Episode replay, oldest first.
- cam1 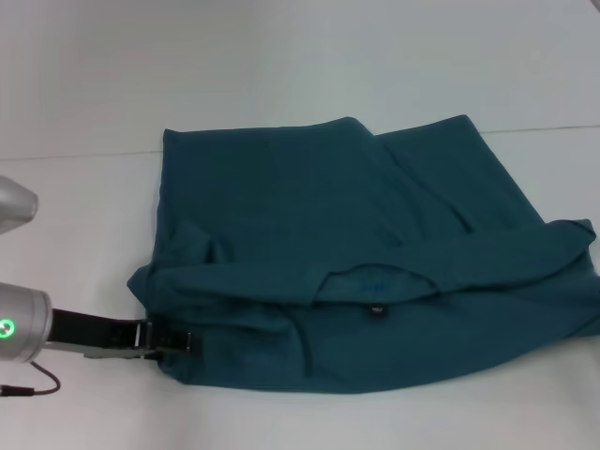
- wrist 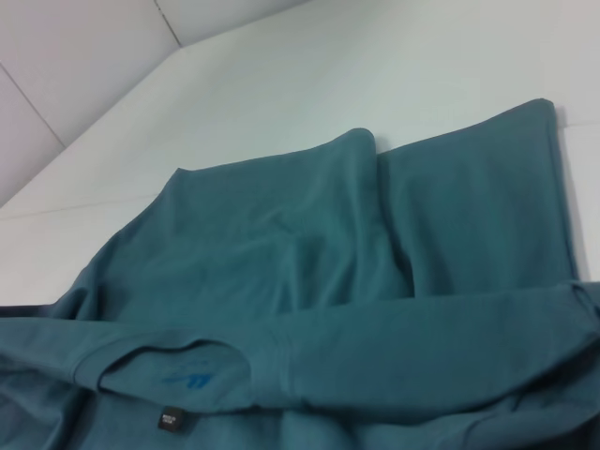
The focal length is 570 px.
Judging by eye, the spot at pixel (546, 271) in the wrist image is 13.2 in from the camera.
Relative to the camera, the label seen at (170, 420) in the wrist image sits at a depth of 14.5 in.
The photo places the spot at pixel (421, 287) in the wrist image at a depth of 14.3 in.
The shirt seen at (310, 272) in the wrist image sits 16.9 in from the camera.
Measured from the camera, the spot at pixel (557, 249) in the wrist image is 13.5 in away.
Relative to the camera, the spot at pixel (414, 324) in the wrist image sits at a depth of 13.1 in.
